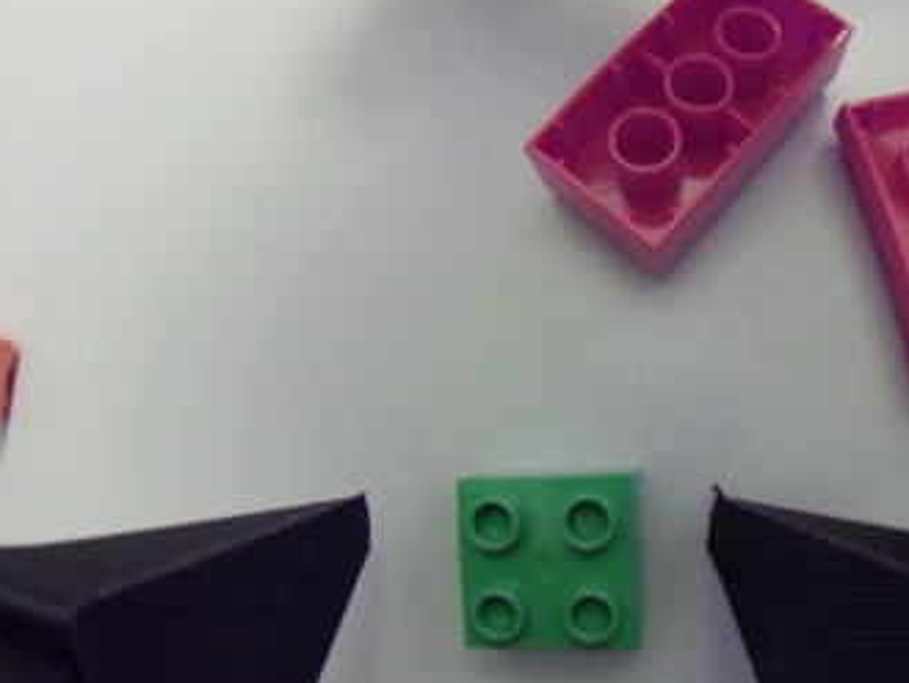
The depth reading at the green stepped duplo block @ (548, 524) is 10.2 centimeters.
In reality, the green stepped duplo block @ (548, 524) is 3.0 centimeters wide.
